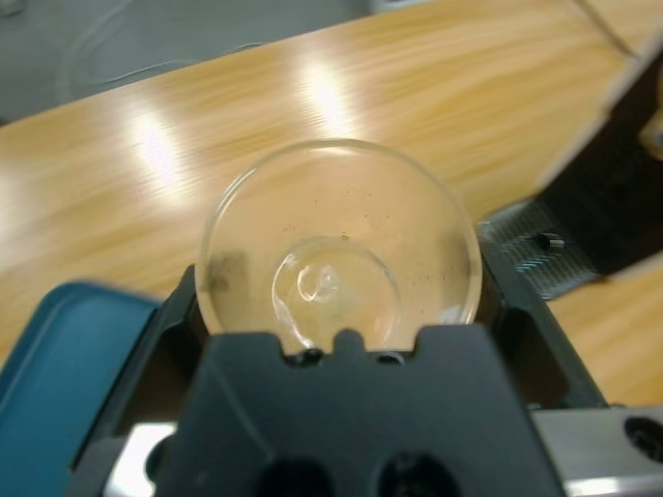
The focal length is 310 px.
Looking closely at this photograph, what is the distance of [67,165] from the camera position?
0.309 m

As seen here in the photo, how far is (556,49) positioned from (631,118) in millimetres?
296

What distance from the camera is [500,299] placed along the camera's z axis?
0.285 feet

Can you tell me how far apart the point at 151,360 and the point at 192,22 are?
6.781 ft

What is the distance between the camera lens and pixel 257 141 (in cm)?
32.3

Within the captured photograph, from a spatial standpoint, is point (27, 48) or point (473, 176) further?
point (27, 48)

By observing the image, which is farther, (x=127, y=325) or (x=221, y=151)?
(x=221, y=151)

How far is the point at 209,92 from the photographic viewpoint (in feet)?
1.144

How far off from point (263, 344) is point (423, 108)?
1.178 feet

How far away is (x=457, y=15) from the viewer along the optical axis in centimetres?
40.5

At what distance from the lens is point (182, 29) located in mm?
1522

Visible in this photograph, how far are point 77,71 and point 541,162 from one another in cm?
198.8

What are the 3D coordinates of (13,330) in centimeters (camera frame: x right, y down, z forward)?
(-26.8, 5.2, 24.7)

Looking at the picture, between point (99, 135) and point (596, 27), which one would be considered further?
point (596, 27)

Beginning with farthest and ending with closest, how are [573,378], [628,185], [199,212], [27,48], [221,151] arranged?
[27,48] > [221,151] > [199,212] > [628,185] > [573,378]

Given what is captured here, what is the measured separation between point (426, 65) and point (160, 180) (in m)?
0.328

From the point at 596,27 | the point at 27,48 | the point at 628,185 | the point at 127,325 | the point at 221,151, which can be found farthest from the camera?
the point at 27,48

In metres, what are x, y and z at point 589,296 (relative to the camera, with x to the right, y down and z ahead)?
(0.215, 0.024, 0.261)

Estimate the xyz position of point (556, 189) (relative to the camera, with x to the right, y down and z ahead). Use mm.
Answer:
(176, -63, 248)

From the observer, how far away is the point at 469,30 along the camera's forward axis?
0.393 meters

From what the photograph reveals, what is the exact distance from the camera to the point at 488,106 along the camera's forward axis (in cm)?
34.3

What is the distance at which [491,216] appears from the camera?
0.261 m

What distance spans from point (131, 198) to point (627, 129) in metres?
0.392
